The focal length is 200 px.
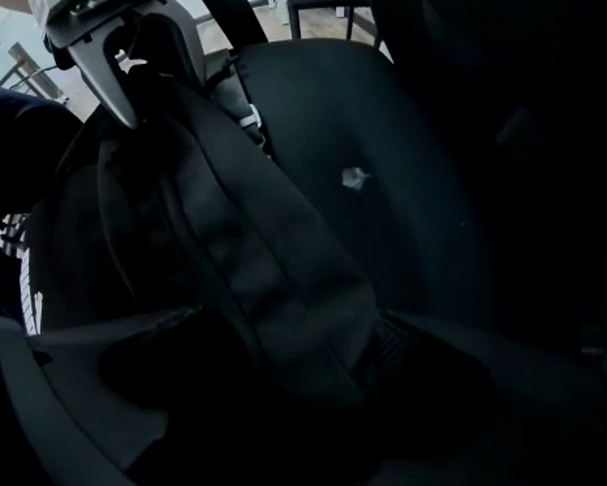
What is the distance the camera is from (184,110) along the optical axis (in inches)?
5.47

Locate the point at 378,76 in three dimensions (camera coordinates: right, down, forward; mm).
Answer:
(95, -196, 182)

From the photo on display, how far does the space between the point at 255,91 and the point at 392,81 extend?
16.5cm

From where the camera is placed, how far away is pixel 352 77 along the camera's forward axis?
181 millimetres

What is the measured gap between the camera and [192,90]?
5.58 inches

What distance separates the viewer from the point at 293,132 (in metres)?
0.170

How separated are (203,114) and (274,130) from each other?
68mm

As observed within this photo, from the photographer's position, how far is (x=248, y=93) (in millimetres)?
176

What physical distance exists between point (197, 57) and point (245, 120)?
82 mm

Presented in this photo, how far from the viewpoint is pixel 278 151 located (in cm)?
16.7

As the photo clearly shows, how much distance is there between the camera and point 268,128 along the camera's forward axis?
0.561 feet

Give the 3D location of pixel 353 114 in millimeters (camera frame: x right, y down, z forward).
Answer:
(53, -129, 174)

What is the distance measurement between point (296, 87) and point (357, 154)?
0.346ft

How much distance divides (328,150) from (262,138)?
0.210 ft

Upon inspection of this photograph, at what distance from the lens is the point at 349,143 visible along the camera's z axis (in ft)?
0.551

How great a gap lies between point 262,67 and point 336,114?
0.383ft

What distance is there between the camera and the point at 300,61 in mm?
182

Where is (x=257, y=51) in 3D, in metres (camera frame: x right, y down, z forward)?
(-0.057, -0.248, 0.183)

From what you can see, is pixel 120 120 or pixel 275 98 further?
pixel 275 98
